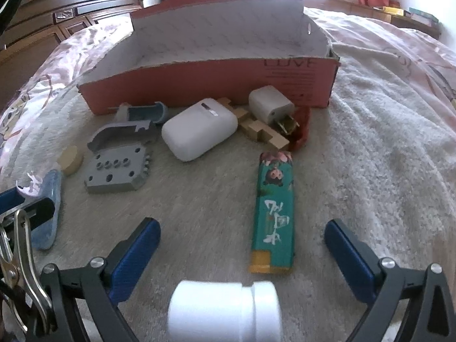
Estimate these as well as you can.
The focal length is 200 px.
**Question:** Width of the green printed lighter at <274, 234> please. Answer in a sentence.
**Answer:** The estimated width of the green printed lighter at <274, 234> is 22 mm.

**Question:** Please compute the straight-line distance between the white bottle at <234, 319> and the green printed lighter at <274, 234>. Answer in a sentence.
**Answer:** The 3D distance between the white bottle at <234, 319> and the green printed lighter at <274, 234> comes to 52 mm.

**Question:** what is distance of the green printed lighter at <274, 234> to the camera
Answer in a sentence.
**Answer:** Measured from the camera, the green printed lighter at <274, 234> is 101 mm away.

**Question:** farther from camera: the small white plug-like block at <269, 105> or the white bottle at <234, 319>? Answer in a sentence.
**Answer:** Between the white bottle at <234, 319> and the small white plug-like block at <269, 105>, the one that lies farther from the camera is the small white plug-like block.

